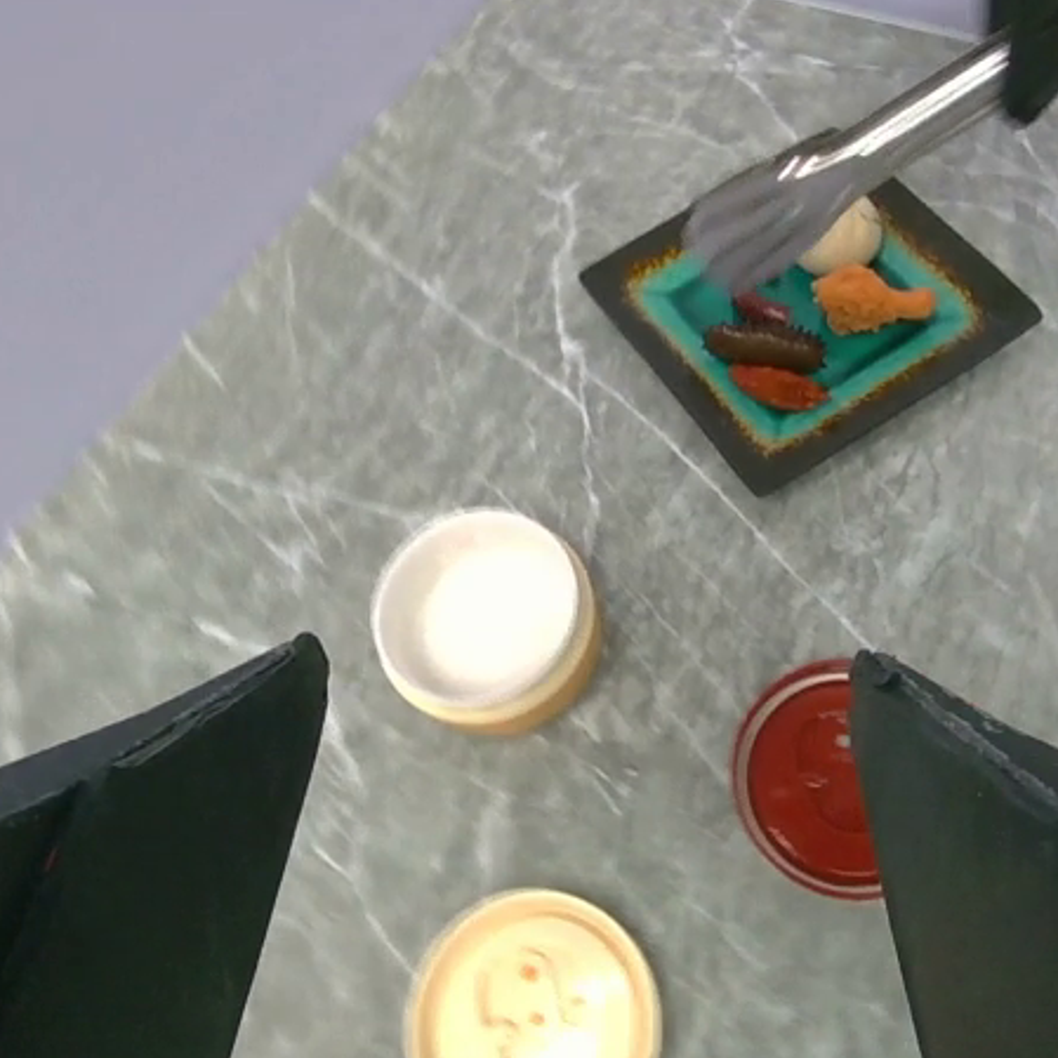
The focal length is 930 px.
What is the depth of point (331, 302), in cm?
65.9
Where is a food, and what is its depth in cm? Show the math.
Position in the image: (856, 302)
Endpoints: (868, 268), (880, 325)
Span in the image = √((880 - 868)² + (325 - 268)²) = 58 px
Physical span ≈ 3.4 cm
Depth = focal length × physical span / span in the image = 930 × 3.4 / 58 = 54.5 cm
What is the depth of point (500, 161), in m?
0.696
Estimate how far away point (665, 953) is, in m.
0.443
